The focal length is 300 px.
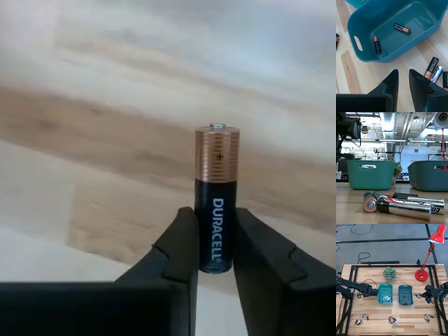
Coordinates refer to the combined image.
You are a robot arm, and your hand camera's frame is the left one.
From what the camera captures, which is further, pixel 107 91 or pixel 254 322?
pixel 107 91

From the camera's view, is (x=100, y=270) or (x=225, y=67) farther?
(x=100, y=270)

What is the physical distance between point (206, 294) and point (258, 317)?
0.302ft

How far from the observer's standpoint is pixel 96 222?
15.5 cm

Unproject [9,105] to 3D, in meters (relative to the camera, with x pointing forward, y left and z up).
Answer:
(0.150, 0.077, 0.031)

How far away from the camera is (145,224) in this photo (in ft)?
0.492

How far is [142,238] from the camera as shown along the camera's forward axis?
152mm

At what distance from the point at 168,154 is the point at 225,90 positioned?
0.038 metres

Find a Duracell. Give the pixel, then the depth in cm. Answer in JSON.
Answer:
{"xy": [215, 200], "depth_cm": 9.1}

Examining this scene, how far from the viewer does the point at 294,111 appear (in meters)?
0.125

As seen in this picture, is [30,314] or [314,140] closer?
[30,314]

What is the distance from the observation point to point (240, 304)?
0.077m

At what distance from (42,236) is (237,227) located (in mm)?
117

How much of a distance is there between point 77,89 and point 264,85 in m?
0.084

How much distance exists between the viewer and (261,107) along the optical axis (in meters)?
0.127

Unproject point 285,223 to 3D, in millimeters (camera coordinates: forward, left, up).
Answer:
(136, -54, -26)

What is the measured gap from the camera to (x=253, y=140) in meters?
0.131

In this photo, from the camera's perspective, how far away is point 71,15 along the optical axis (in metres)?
0.135
